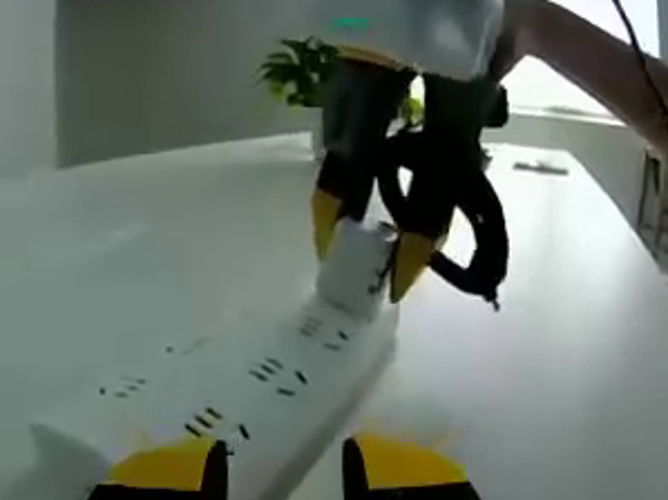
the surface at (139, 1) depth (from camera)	106 inches
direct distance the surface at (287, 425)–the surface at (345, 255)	4 inches
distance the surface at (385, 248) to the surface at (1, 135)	109 inches
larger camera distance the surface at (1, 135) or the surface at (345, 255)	the surface at (1, 135)
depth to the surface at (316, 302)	11 inches
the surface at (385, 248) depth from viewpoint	10 inches
